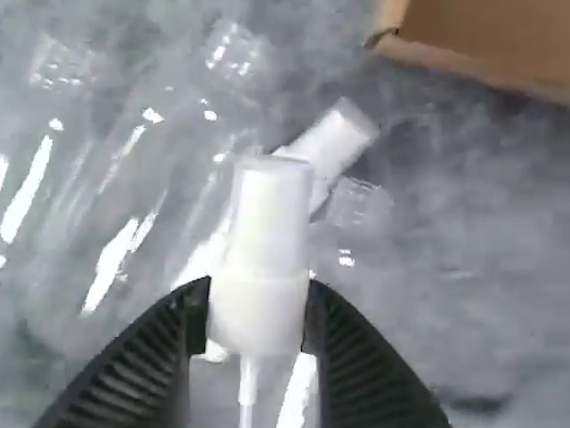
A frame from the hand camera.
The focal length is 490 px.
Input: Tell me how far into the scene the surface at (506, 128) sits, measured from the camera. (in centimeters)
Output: 16.1 cm.
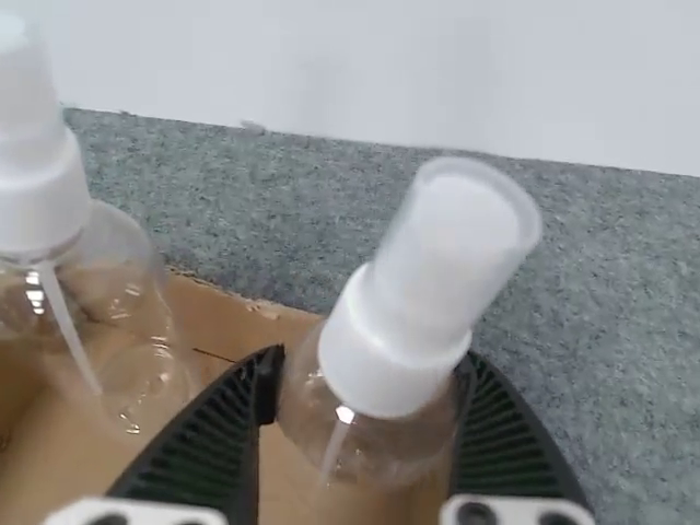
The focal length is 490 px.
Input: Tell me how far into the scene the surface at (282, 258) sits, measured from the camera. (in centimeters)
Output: 35.0 cm.
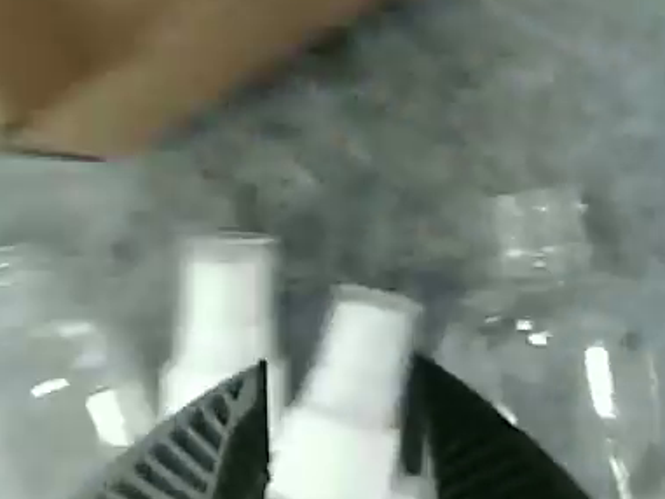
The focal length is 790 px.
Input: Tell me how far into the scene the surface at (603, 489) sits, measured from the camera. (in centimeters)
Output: 16.5 cm.
